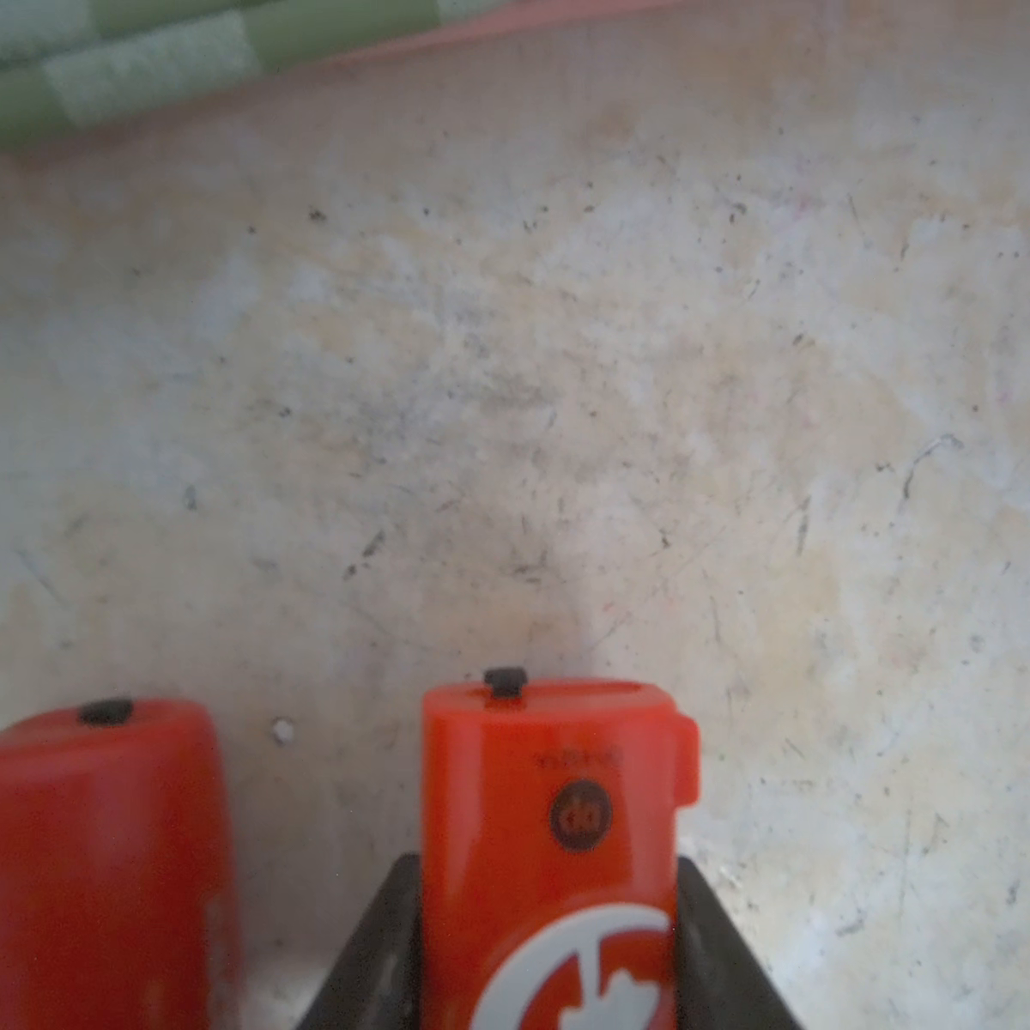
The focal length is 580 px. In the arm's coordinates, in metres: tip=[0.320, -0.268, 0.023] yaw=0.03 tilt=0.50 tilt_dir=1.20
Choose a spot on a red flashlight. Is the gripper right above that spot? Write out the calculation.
Red flashlight: pixel (549, 784)
Going straight down, the gripper lands at: (529, 872)
Gap right in the image: about -0.003 m
Gap up in the image: about 0.025 m
Image right, in the arm's axes = (cos(yaw), sin(yaw)) = (cos(0.03), sin(0.03)) = (1.000, 0.030)
Image up, in the arm's axes = (-sin(yaw), cos(yaw)) = (-0.030, 1.000)
Move = gap right * image right + gap up * image up = -0.003 * (1.000, 0.030) + 0.025 * (-0.030, 1.000) = (-0.004, 0.025) m
New position = tip + move = (0.320, -0.268) + (-0.004, 0.025) = (0.316, -0.243) m
Length of the move = sqrt((-0.004)^2 + 0.025^2) = 0.025 m
Lined up (within 0.02 m)? 0.025 >= 0.02, so no
